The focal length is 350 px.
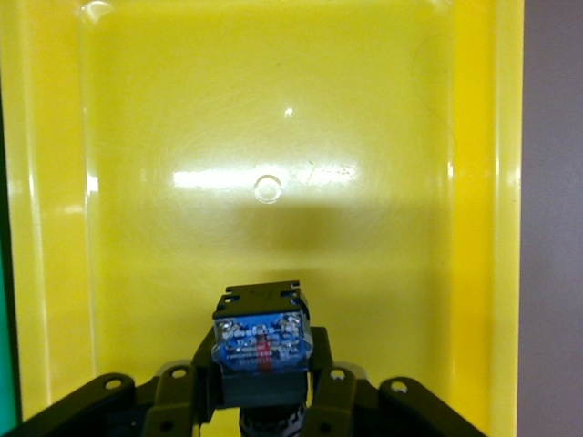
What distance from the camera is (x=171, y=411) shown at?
93mm

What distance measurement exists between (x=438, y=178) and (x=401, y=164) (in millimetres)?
24

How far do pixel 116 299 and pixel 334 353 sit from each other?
0.14m

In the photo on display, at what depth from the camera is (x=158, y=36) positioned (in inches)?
8.03

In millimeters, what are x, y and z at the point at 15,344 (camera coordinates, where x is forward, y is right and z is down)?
(195, -155, 70)

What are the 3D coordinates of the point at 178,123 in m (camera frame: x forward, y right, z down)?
(0.206, -0.068, -0.057)

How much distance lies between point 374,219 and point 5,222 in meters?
0.21

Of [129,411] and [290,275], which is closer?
[129,411]

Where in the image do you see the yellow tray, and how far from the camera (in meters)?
(137, 137), 0.207 meters

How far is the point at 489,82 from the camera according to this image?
0.18m

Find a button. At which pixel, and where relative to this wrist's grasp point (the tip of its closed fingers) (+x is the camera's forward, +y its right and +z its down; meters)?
(260, 339), offset (-0.033, -0.002, -0.015)

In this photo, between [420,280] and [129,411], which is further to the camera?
[420,280]

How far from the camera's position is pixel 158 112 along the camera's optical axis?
20.6 cm

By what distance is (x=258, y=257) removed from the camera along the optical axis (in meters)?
0.21

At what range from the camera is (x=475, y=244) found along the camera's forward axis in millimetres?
196

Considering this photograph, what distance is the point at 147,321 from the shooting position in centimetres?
21.2

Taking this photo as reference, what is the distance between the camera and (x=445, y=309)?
21.2cm

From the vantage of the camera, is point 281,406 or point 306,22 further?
point 306,22
